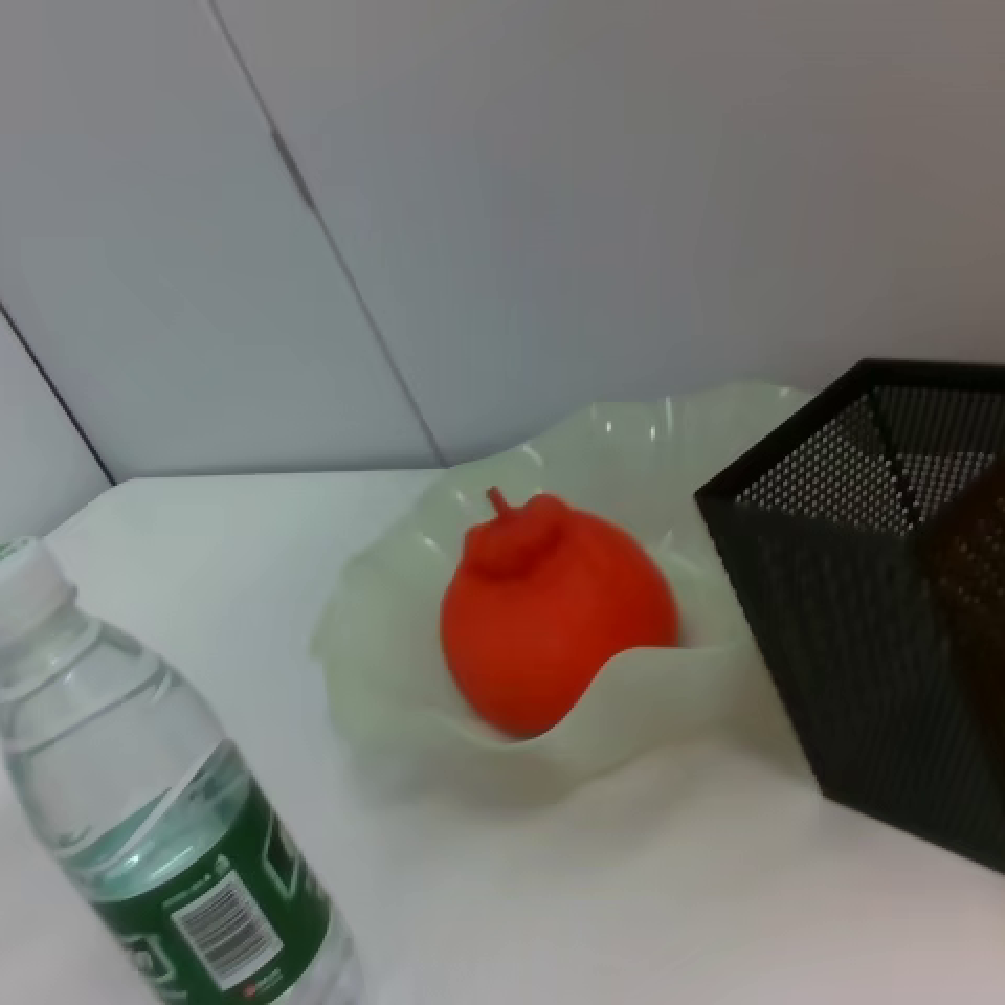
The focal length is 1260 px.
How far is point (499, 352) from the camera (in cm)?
67.6
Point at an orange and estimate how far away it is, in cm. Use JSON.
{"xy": [555, 608], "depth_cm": 45.3}
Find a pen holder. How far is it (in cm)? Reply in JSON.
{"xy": [901, 608], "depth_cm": 29.9}
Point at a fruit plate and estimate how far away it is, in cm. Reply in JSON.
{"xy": [377, 694], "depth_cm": 47.8}
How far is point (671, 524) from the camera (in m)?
0.540
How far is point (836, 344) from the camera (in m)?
0.550
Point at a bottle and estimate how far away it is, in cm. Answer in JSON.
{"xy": [158, 840], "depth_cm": 35.1}
